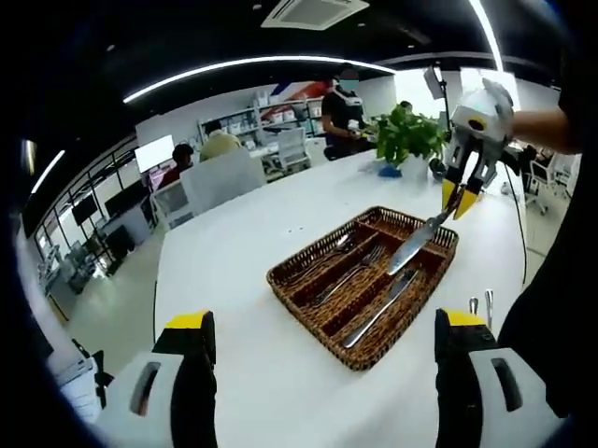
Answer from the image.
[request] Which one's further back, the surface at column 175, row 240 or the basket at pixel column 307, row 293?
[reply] The surface at column 175, row 240
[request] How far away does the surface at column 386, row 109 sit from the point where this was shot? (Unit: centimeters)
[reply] 469 cm
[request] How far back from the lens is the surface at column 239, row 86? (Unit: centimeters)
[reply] 365 cm
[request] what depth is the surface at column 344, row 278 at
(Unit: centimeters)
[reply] 39 cm
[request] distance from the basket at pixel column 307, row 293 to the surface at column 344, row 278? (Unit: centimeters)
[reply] 8 cm
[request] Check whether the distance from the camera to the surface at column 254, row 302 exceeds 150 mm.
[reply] Yes
